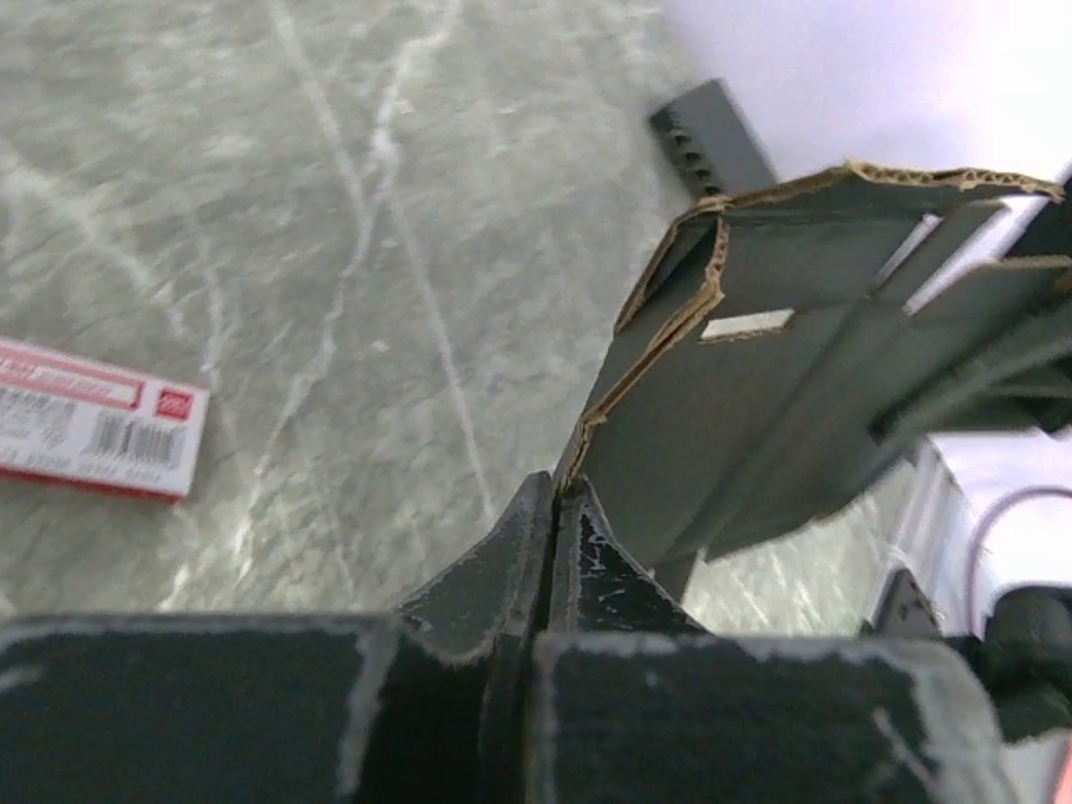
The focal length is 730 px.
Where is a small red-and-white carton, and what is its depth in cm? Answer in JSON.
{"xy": [49, 417], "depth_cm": 21.7}
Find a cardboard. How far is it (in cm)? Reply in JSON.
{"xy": [726, 419], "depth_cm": 19.5}
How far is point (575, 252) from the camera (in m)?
0.438
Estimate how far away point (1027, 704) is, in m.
0.430
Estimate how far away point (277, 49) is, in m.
0.332
